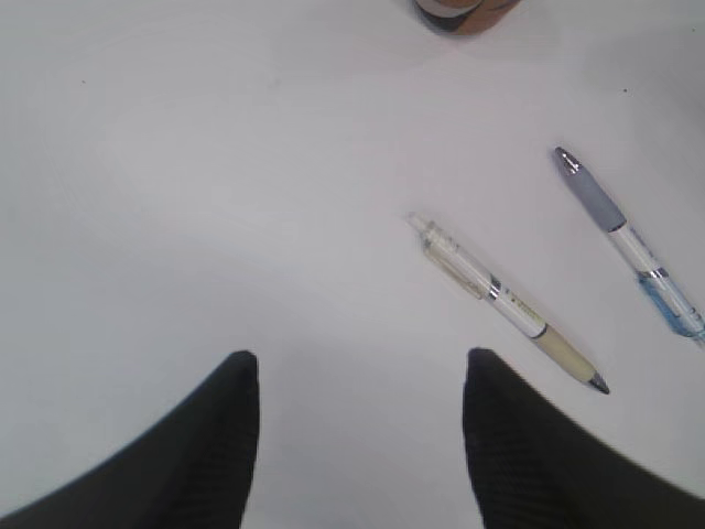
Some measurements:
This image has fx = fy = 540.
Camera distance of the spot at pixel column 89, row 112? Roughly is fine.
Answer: Approximately 26 centimeters.
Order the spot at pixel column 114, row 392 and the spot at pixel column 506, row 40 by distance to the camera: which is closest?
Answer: The spot at pixel column 114, row 392 is closer to the camera.
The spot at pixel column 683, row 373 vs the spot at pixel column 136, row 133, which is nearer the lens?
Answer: The spot at pixel column 136, row 133 sits closer.
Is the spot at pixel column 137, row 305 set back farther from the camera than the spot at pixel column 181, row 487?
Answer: yes
